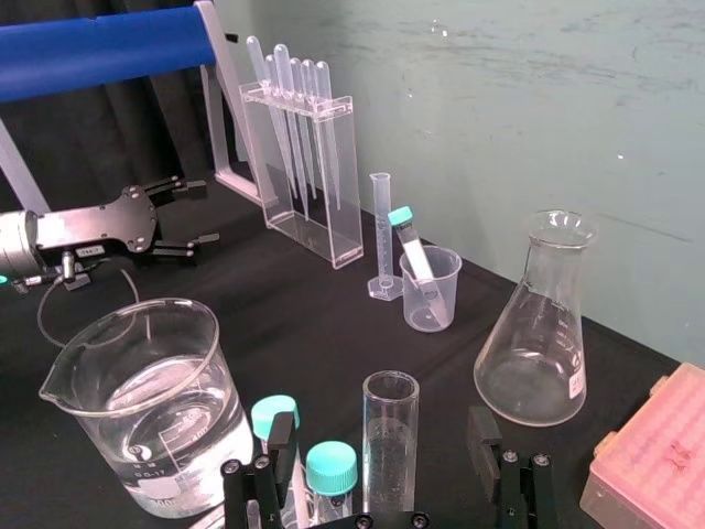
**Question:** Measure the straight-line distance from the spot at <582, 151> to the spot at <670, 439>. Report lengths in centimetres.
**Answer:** 47 cm

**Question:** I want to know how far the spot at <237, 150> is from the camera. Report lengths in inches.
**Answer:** 35 in

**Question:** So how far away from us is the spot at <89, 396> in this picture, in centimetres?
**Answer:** 25 cm

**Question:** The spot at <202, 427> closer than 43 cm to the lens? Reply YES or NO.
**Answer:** YES

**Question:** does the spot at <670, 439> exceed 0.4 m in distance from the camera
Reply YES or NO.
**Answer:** NO

